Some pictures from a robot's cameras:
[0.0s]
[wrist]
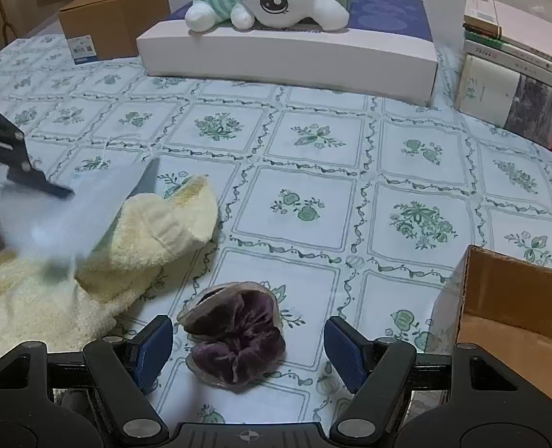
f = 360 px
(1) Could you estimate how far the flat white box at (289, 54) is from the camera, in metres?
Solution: 0.371m
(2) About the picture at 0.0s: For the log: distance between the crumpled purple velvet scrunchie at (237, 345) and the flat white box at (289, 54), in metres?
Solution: 0.311m
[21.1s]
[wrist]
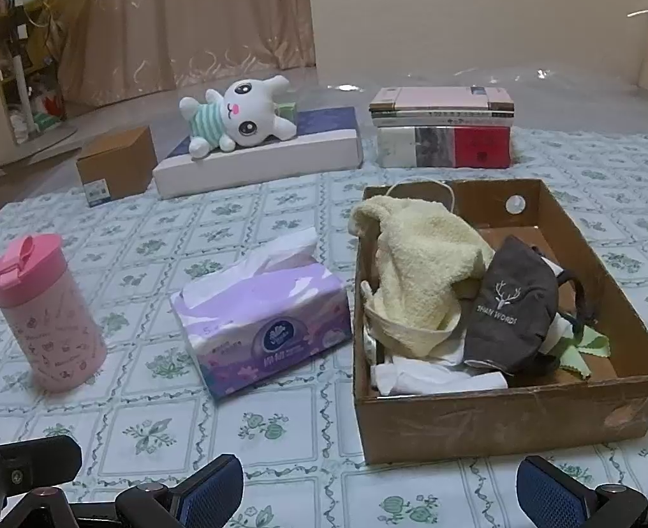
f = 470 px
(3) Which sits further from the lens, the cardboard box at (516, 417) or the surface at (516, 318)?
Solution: the surface at (516, 318)
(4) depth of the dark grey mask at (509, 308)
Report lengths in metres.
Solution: 0.339m
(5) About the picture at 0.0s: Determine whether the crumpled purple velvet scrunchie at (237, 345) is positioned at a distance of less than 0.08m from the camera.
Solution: no
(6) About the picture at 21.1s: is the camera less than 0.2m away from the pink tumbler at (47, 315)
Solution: no
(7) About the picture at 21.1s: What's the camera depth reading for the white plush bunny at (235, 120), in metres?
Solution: 0.778m
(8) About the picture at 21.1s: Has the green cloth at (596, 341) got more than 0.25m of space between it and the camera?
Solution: yes
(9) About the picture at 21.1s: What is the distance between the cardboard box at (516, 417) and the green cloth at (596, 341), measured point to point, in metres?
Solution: 0.144m
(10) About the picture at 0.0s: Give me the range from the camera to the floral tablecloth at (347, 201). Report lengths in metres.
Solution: 0.285m
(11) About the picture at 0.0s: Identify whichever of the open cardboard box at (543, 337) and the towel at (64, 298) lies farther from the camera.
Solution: the open cardboard box
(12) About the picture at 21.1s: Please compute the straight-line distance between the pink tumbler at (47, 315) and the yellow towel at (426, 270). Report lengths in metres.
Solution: 0.345m
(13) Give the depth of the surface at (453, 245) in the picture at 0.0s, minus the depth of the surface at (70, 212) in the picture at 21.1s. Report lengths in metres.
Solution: -0.621m
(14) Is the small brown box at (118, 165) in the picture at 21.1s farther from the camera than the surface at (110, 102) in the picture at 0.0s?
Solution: yes
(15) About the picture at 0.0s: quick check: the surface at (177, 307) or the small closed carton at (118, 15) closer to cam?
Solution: the surface at (177, 307)
